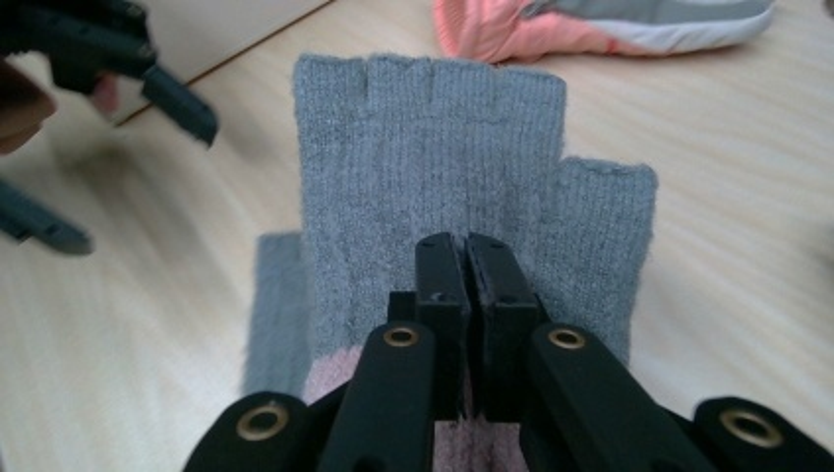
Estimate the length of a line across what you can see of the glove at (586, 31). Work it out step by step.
True size ~ 19.0 cm
Edge pixels: (437, 31), (760, 31)
Size in the image = 760 - 437 = 323 px
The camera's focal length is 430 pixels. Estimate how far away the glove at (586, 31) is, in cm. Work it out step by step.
Depth = focal length * true size / size in the image = 430 * 19.0 / 323 = 25.3 cm
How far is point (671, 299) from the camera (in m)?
0.19
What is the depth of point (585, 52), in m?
0.28
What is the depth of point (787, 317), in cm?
17.6
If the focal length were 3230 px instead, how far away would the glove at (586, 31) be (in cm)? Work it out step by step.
Depth = focal length * true size / size in the image = 3230 * 19.0 / 323 = 190.0 cm
